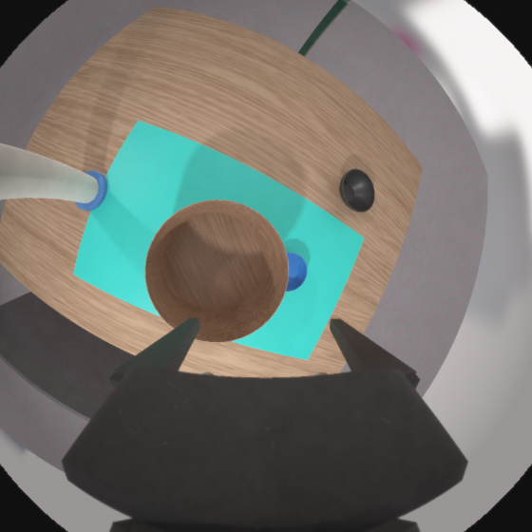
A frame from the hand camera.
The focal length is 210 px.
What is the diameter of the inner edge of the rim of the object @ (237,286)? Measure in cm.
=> 22.0 cm
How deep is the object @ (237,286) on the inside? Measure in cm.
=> 14.2 cm
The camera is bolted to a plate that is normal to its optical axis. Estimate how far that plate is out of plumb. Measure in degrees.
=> 71 degrees
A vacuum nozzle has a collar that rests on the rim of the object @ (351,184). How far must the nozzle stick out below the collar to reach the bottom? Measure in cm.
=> 4.9 cm
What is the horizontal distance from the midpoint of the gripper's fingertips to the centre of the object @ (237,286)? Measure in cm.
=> 1.8 cm
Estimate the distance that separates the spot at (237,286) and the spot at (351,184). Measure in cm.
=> 40.5 cm
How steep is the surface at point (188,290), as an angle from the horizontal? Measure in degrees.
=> 0 degrees
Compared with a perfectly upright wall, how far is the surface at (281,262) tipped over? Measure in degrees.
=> 0 degrees
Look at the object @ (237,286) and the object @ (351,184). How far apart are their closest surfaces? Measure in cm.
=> 22.4 cm
